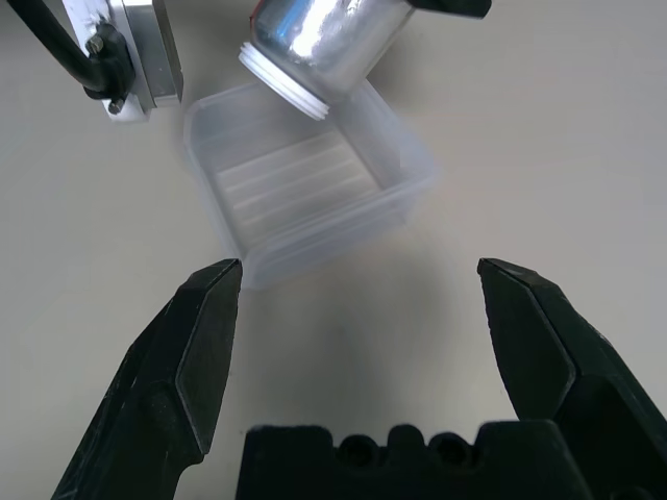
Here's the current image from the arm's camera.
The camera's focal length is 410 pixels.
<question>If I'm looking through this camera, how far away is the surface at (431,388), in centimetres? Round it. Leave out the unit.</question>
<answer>18</answer>
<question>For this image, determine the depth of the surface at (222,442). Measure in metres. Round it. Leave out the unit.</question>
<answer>0.17</answer>
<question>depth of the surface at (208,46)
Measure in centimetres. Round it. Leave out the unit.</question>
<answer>31</answer>
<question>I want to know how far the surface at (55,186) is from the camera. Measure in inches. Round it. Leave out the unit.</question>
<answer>10</answer>
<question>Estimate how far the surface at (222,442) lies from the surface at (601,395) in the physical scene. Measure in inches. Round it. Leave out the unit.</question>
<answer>6</answer>
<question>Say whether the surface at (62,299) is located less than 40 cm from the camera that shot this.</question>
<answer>Yes.</answer>
